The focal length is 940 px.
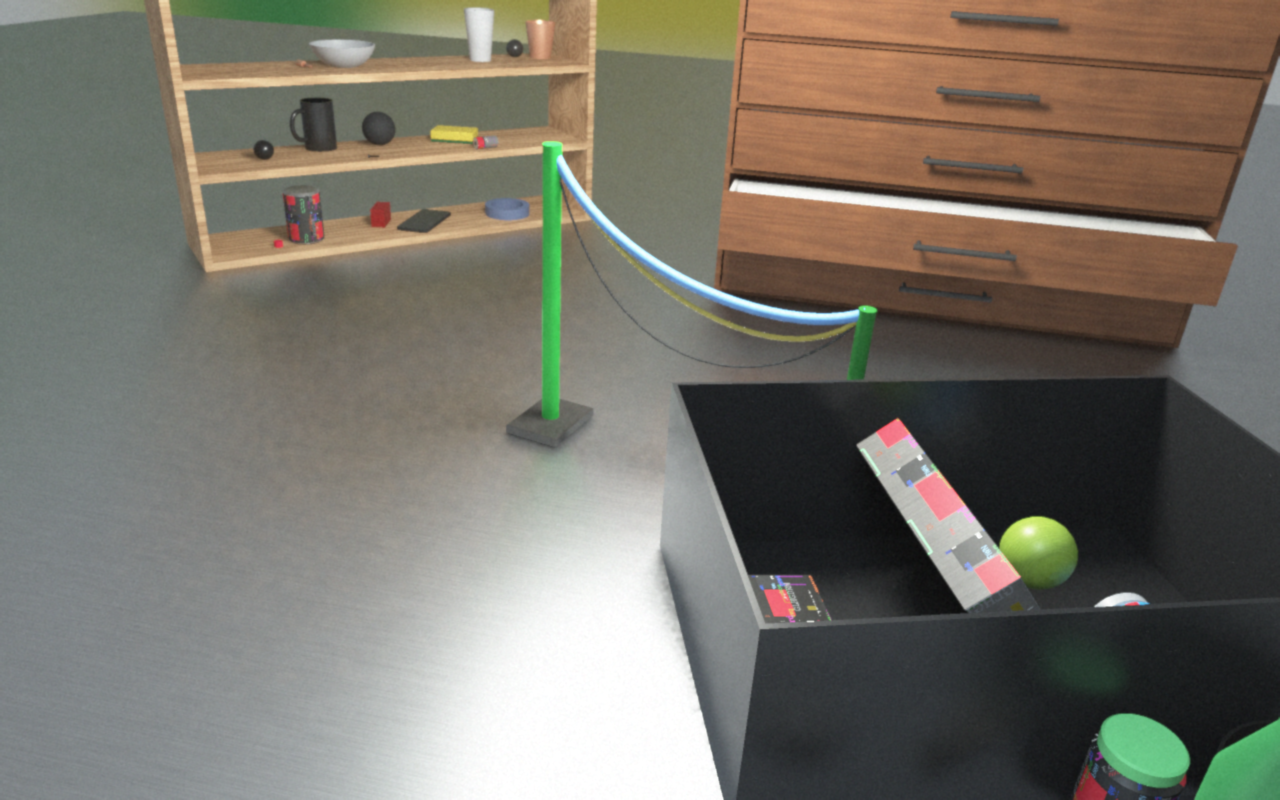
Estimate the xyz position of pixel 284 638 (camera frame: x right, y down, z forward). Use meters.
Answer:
(-0.364, 0.244, 0.958)

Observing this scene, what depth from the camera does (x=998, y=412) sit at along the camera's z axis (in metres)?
1.099

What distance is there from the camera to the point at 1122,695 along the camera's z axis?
0.765 m

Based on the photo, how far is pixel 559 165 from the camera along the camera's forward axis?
3.914 feet

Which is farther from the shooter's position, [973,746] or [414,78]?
[414,78]

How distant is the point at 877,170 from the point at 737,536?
0.891 metres

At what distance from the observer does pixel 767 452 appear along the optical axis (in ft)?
3.552

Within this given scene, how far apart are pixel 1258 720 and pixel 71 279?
1961 millimetres

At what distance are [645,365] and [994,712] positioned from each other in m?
0.922

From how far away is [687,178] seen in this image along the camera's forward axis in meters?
2.709

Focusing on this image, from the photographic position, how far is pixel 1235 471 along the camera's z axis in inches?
39.61

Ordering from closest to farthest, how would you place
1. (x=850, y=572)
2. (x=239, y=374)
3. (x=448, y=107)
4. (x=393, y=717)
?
(x=393, y=717), (x=850, y=572), (x=239, y=374), (x=448, y=107)

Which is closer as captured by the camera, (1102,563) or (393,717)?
(393,717)

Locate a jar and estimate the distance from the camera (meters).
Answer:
(1132, 762), 0.712 meters

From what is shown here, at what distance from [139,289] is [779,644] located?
60.95 inches

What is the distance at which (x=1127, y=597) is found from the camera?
3.162ft

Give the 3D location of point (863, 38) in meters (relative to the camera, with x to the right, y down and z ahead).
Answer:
(0.389, -0.629, 1.630)

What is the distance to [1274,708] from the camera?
79.8cm
